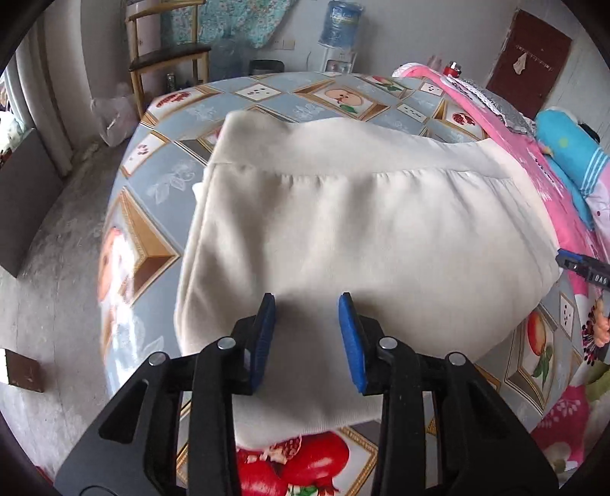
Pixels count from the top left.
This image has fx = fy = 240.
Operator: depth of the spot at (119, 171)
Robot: 21.9 centimetres
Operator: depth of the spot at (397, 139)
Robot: 22.1 centimetres
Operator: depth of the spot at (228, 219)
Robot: 13.7 centimetres
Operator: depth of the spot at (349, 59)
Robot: 132.6 centimetres
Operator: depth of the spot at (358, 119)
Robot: 30.7 centimetres
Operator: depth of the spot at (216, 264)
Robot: 12.4 centimetres
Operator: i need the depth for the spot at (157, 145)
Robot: 21.7 centimetres
